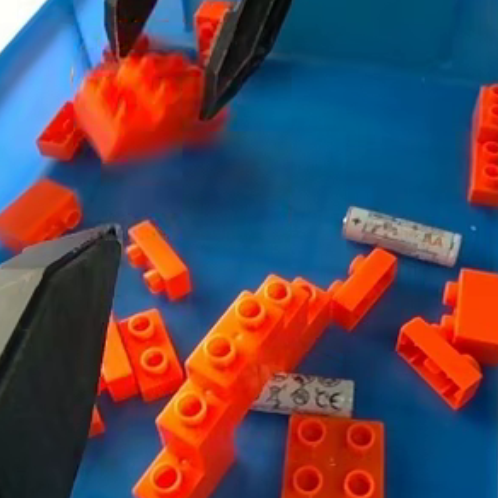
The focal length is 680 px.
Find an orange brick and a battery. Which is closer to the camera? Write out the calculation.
Orange brick: pixel (335, 459), depth ≈ 20.5 cm
Battery: pixel (415, 239), depth ≈ 26.4 cm
Compare the depths: 20.5 < 26.4
Answer: orange brick
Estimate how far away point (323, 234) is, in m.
0.279
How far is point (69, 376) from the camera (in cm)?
7.9
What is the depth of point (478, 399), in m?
0.228
